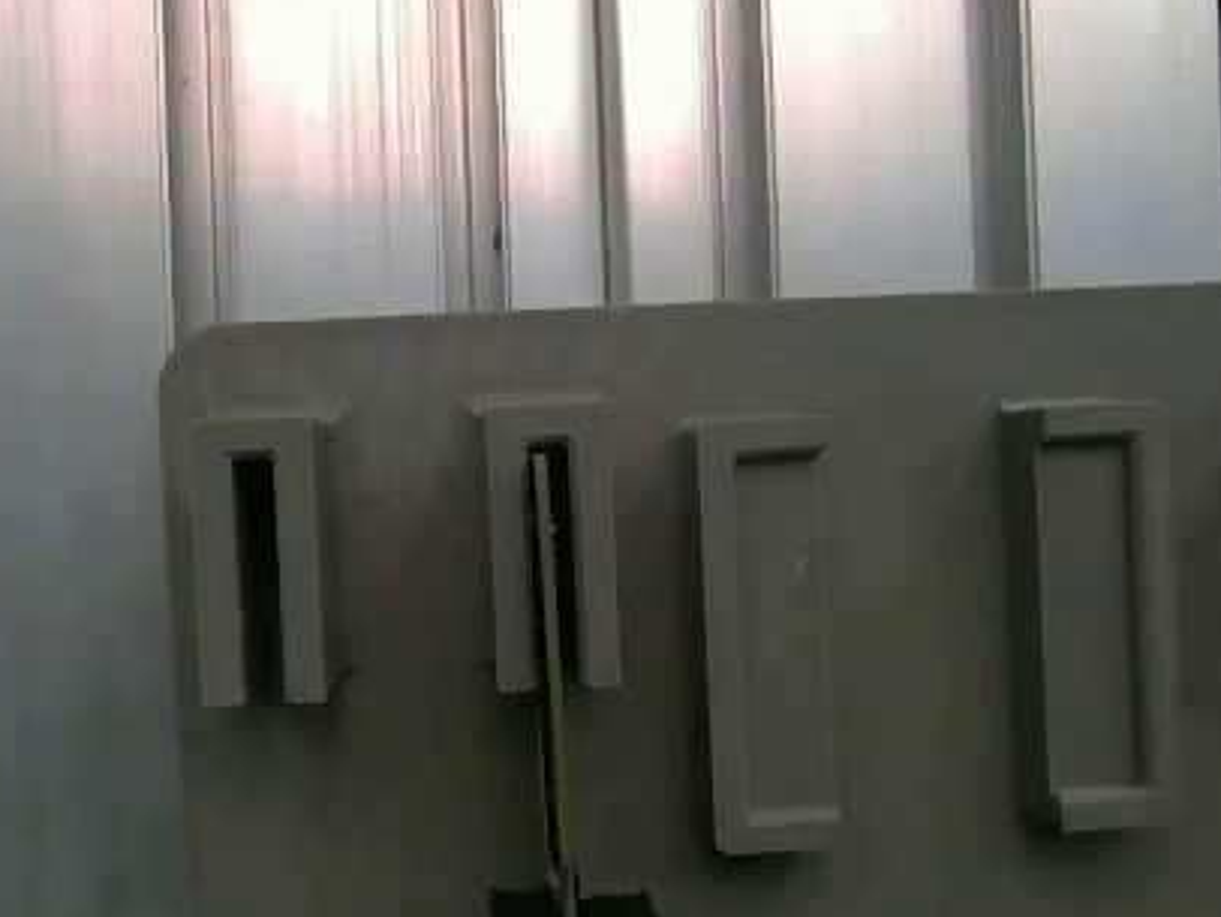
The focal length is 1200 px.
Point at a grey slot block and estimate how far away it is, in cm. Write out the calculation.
Position in the image: (759, 464)
Opposite edges: (759, 420), (772, 852)
Size in pixels = √((772 - 759)² + (852 - 420)²) = 432 px
True size ≈ 5.8 cm
Distance from the camera = focal length × true size / size in pixels = 1200 × 5.8 / 432 = 16.1 cm
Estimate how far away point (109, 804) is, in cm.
17.2
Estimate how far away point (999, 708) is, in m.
0.170
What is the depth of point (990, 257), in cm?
18.0
